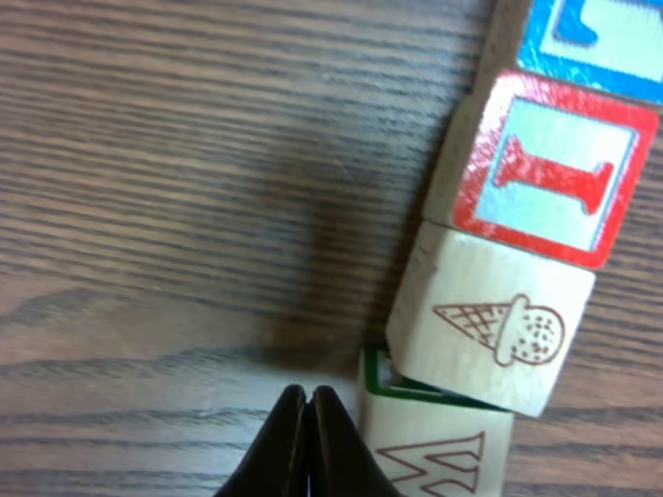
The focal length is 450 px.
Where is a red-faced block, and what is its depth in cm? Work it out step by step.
Position in the image: (549, 144)
Edges: (517, 246), (566, 85)
Size in the image = √((566 - 517)² + (246 - 85)²) = 168 px
True size ≈ 3.0 cm
Depth = focal length · true size / size in the image = 450 · 3.0 / 168 = 8.0 cm
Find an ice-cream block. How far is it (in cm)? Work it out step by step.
Position in the image: (486, 312)
Edges: (462, 393), (508, 247)
Size in the image = √((508 - 462)² + (393 - 247)²) = 153 px
True size ≈ 2.9 cm
Depth = focal length · true size / size in the image = 450 · 2.9 / 153 = 8.5 cm
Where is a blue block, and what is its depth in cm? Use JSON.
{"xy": [551, 61], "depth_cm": 7.9}
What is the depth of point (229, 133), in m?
0.115
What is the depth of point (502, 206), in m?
0.082
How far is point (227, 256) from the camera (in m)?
0.118
